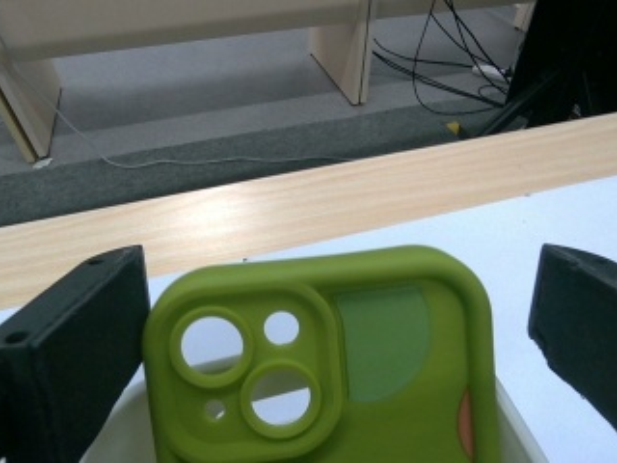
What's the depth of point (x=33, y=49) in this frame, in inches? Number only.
50.4
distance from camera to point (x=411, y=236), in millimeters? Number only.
270
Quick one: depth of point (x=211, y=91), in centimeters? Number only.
181.8
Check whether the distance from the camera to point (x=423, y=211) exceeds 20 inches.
No
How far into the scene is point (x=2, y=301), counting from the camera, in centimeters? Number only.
24.8
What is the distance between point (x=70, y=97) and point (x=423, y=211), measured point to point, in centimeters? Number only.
192.8
